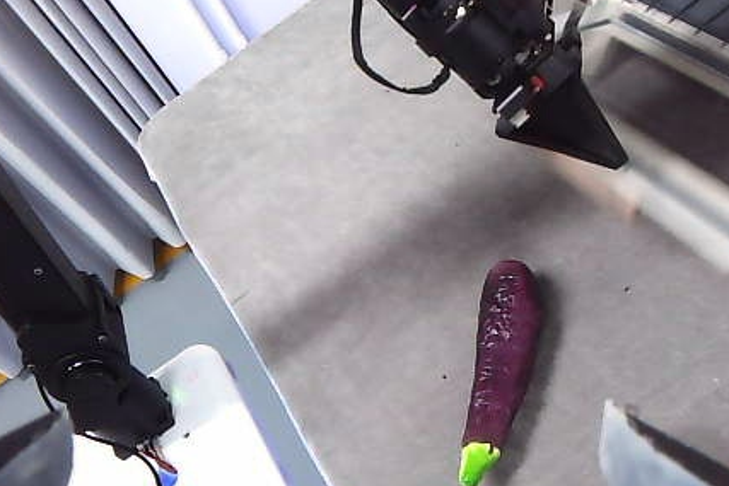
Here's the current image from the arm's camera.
> Is the eggplant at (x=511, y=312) less than 70 centimetres away from the gripper tips or not? (yes/no)
yes
